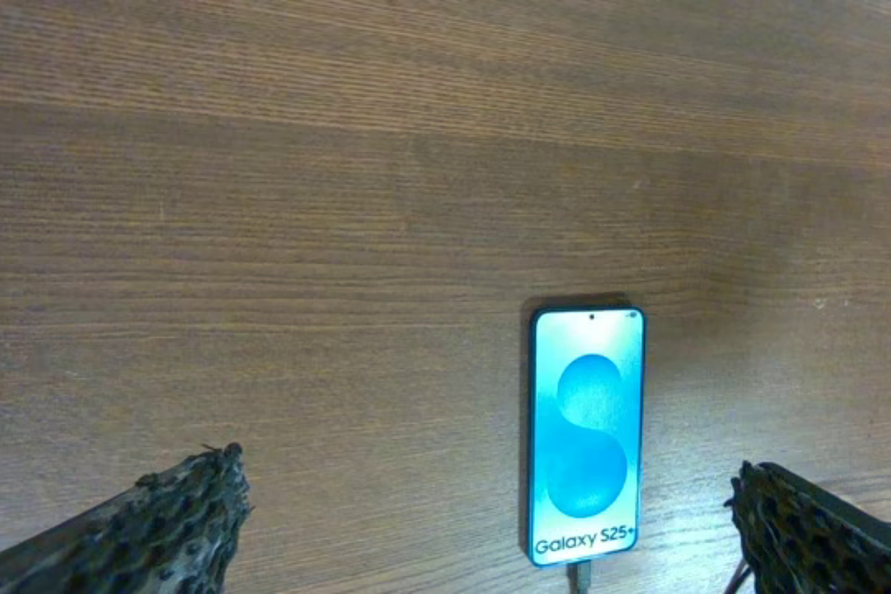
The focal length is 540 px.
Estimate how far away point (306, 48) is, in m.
0.265
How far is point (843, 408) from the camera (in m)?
0.416
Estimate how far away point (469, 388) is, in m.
0.309
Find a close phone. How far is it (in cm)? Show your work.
Location: (588, 339)
Endpoints: (582, 559), (588, 308)
Size in pixels = √((588 − 582)² + (559 − 308)²) = 251 px
Physical size ≈ 15.8 cm
Depth = focal length × physical size ÷ size in pixels = 540 × 15.8 ÷ 251 = 34.0 cm
